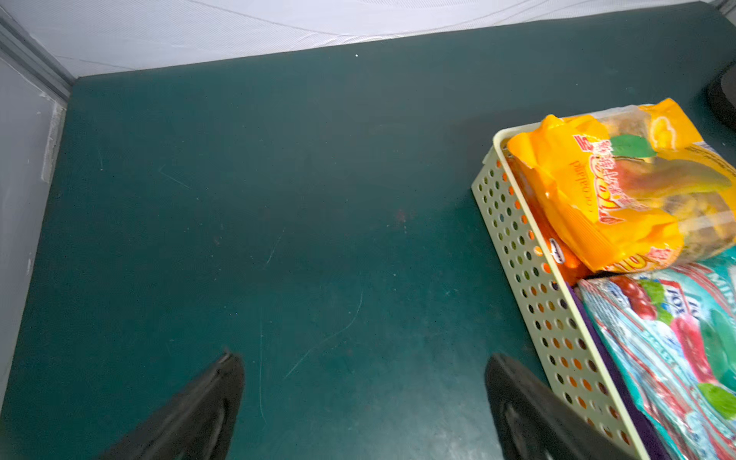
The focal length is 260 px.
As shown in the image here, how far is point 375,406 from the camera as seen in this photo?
0.247m

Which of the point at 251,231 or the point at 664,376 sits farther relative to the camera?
the point at 251,231

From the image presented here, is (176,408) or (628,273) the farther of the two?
(628,273)

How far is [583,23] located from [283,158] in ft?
1.831

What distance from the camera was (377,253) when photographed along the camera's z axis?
0.967ft

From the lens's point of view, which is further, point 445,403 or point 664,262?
point 445,403

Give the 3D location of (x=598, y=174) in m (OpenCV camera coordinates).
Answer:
(0.185, -0.042, 0.209)

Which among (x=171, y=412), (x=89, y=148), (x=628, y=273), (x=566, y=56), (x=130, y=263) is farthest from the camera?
(x=566, y=56)

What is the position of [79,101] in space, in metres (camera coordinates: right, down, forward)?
(-0.402, -0.168, 0.348)

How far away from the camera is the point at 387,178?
1.073ft

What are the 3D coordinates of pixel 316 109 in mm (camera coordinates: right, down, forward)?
(-72, -158, 358)

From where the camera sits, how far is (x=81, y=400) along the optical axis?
0.237m

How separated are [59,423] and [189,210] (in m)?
0.207

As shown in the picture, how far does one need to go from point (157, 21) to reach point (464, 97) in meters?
0.431

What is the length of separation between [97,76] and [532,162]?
0.577 m

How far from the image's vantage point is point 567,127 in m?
0.223

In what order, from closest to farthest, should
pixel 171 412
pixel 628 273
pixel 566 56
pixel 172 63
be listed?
pixel 171 412, pixel 628 273, pixel 172 63, pixel 566 56

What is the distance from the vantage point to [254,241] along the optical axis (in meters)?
0.293

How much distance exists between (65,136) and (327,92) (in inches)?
13.61

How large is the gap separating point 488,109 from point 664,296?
27.2cm

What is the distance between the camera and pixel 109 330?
0.256m

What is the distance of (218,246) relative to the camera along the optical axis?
0.947ft

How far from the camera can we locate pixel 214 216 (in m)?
0.300
